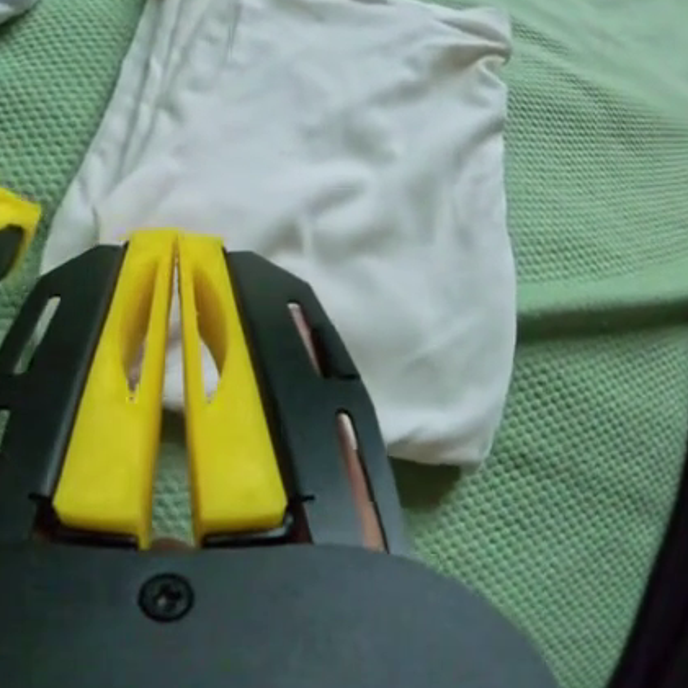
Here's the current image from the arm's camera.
more distant of pixel [276, 48] / pixel [128, 198]: pixel [276, 48]
distance from pixel [272, 446] to pixel [512, 520] (meters): 0.231
pixel [463, 182] vs pixel [272, 446] farther: pixel [463, 182]
